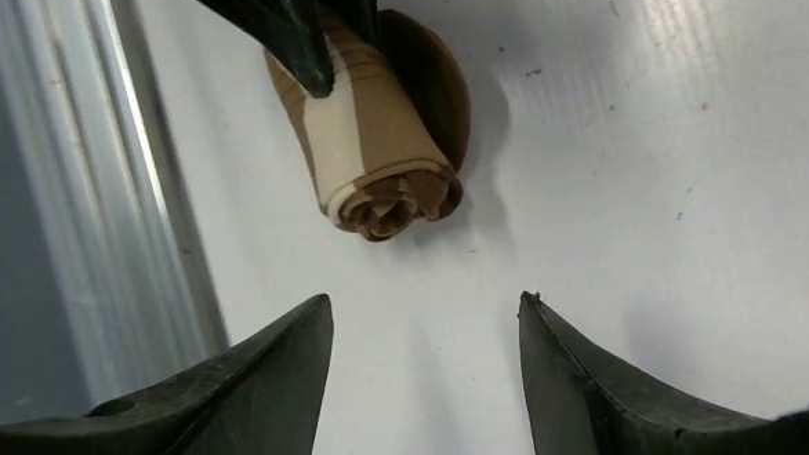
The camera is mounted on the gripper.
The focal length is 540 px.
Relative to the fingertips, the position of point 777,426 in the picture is lower.
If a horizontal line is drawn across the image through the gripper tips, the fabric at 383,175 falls above it.
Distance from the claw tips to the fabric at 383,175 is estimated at 5 centimeters.
